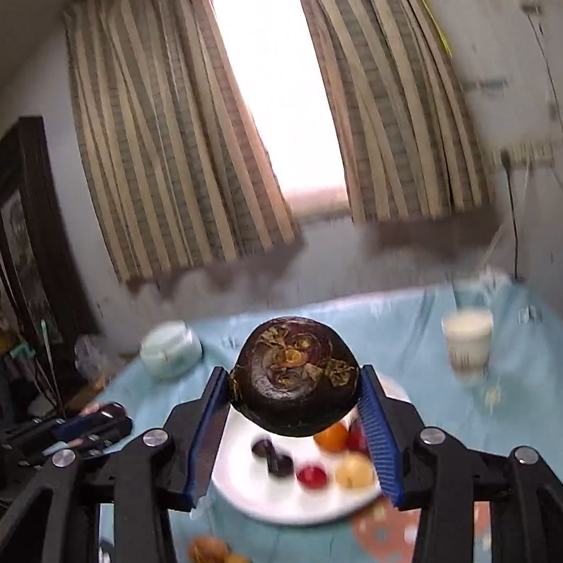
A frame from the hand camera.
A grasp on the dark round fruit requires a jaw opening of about 0.045 m.
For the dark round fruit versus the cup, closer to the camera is the dark round fruit.
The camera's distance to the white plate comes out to 0.308 m.
